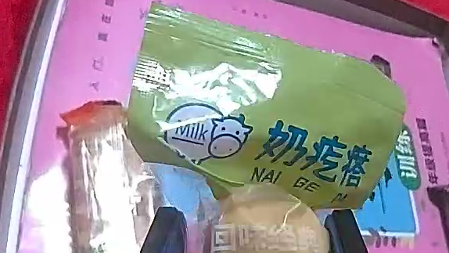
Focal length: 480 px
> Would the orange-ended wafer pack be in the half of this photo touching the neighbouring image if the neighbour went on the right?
no
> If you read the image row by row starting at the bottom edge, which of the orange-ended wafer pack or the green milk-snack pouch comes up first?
the orange-ended wafer pack
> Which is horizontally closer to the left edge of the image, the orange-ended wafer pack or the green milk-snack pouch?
the orange-ended wafer pack
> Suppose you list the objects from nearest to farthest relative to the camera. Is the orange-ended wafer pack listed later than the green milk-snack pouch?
yes
